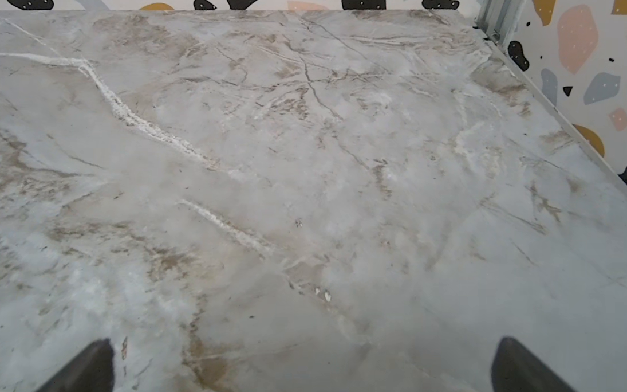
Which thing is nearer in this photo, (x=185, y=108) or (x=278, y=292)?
(x=278, y=292)

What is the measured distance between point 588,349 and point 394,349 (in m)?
0.10

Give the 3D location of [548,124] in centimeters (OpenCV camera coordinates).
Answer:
(20.0, -5.9, 32.7)

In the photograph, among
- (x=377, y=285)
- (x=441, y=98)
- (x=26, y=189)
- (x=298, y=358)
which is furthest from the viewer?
(x=441, y=98)

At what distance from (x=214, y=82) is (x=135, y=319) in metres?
0.20

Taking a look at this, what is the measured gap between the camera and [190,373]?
183 millimetres

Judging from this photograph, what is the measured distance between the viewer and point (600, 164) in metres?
0.30

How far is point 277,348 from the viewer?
19.2cm

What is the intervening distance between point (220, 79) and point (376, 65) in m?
0.15

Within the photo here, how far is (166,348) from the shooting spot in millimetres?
189

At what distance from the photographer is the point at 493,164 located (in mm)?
287

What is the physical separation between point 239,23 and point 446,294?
1.108 feet

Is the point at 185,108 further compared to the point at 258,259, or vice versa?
the point at 185,108

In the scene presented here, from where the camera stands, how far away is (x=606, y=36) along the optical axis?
1.123 feet

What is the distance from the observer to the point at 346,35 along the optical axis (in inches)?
15.97

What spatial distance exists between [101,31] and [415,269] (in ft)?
1.24

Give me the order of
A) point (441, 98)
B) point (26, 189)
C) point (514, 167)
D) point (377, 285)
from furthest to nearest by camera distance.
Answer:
point (441, 98) > point (514, 167) > point (26, 189) > point (377, 285)

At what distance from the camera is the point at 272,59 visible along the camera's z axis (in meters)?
0.36

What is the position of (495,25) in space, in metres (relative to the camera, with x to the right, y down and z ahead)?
(0.235, -0.207, 0.478)

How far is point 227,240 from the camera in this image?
228 millimetres

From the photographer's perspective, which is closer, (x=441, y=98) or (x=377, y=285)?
(x=377, y=285)

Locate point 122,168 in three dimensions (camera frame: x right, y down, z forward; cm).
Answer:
(-13.0, -1.8, 25.9)

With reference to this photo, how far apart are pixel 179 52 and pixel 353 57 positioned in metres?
0.17
